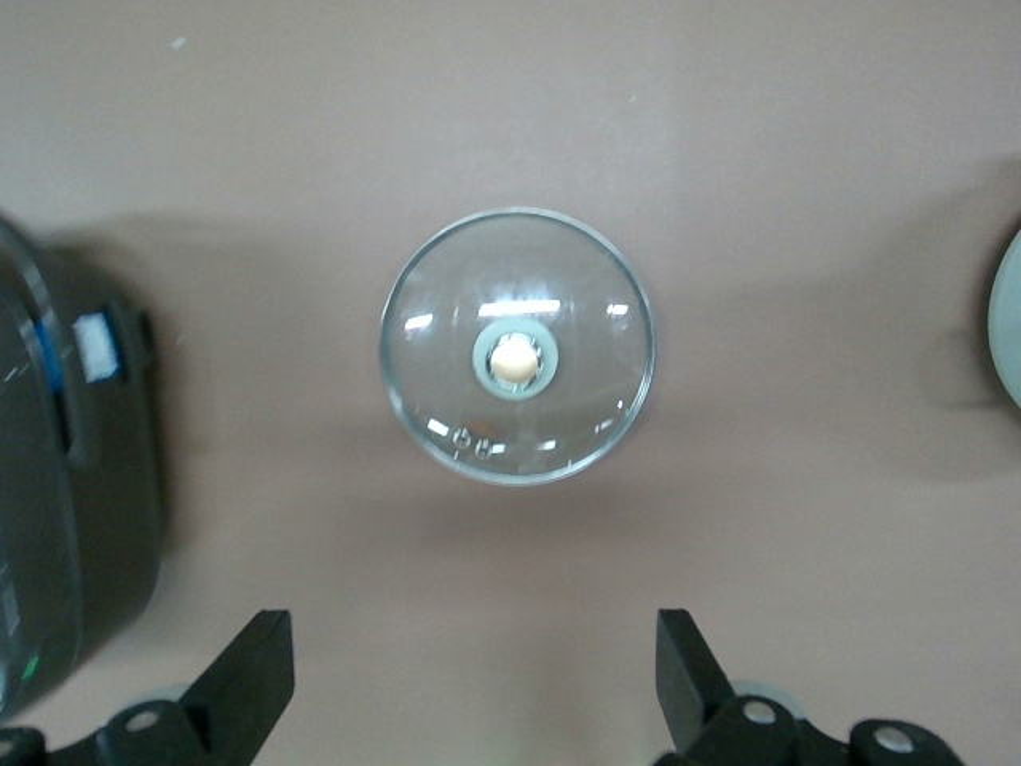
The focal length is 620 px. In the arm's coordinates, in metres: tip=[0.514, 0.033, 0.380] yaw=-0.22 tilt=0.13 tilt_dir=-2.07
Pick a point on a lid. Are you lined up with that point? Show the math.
Lid: at (519, 342)
Spot straight below the gripper: (517, 379)
Offset right in the image ≈ 0.002 m
Offset up in the image ≈ 0.029 m
Image right, in the arm's axes = (cos(yaw), sin(yaw)) = (cos(-0.22), sin(-0.22)) = (0.976, -0.218)
Image up, in the arm's axes = (-sin(yaw), cos(yaw)) = (0.218, 0.976)
Move = offset right × image right + offset up × image up = 0.002 × (0.976, -0.218) + 0.029 × (0.218, 0.976) = (0.008, 0.028) m
Target = tip + move = (0.514, 0.033) + (0.008, 0.028) = (0.522, 0.061) m
Distance to move = √(0.008² + 0.028²) = 0.029 m
Lined up (within 0.02 m)? 0.029 ≥ 0.02, so no
